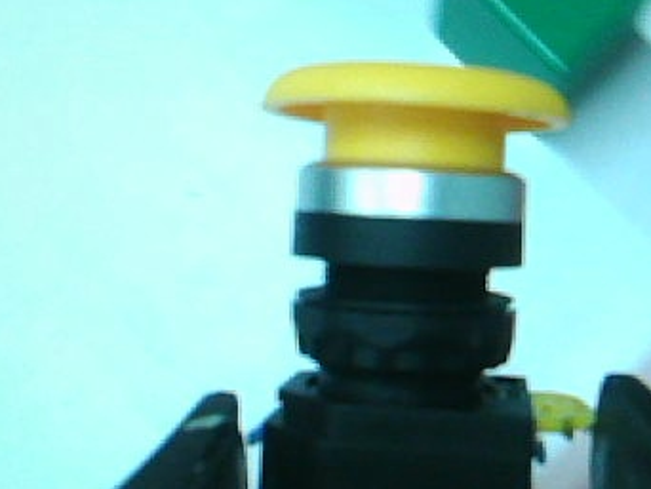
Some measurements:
Depth reading at the spot at pixel [587, 389]? Answer in millimeters. Answer in JSON. -> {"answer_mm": 278}
Depth estimate for the spot at pixel [337, 280], please. Answer in millimeters. Answer in JSON. -> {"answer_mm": 105}
Depth reading at the spot at pixel [284, 396]? Answer in millimeters. Answer in JSON. -> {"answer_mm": 105}
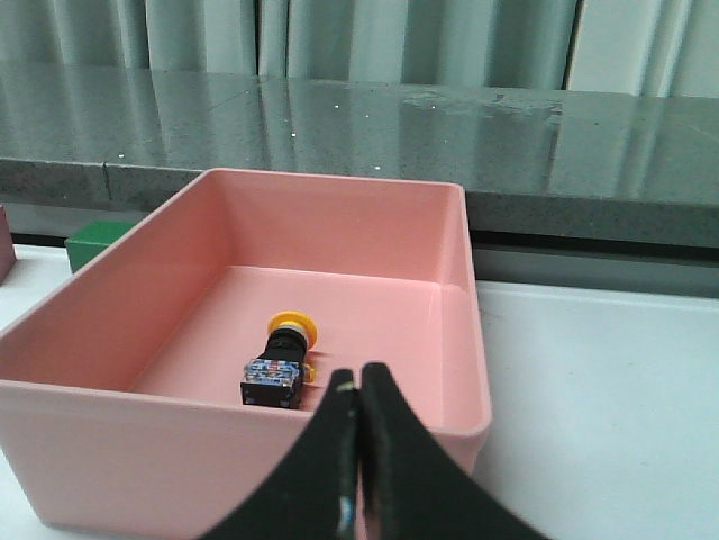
Depth reading at the spot at pixel [79, 62]? Answer in millimeters. Answer in JSON. -> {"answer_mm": 1138}
Depth estimate for the pink bin at [472, 282], please. Answer in millimeters. Answer in JSON. -> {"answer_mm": 328}
Depth reading at the button at [279, 362]? Answer in millimeters. Answer in JSON. -> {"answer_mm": 355}
